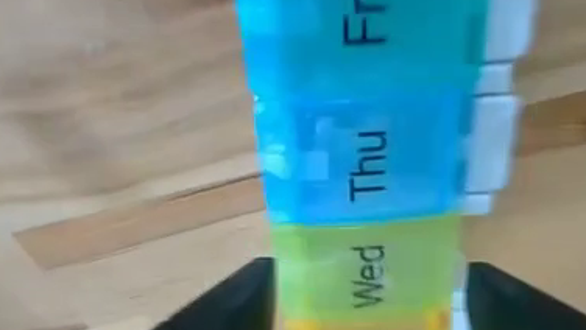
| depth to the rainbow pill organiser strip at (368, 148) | 8.7 cm. |
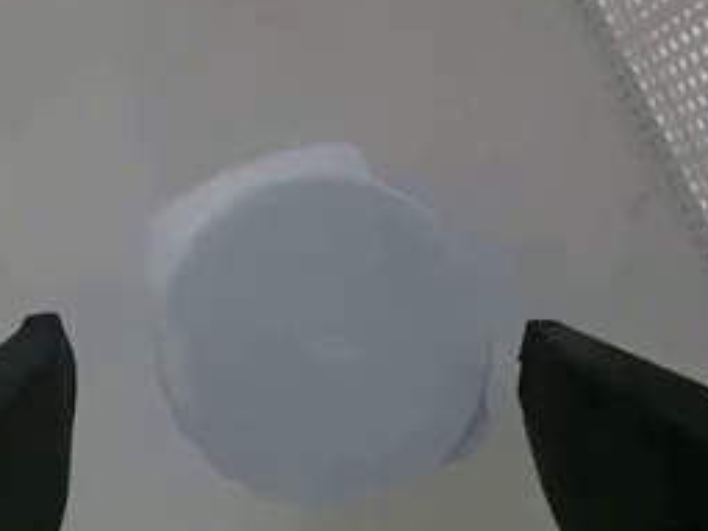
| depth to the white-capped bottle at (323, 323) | 11.2 cm. |
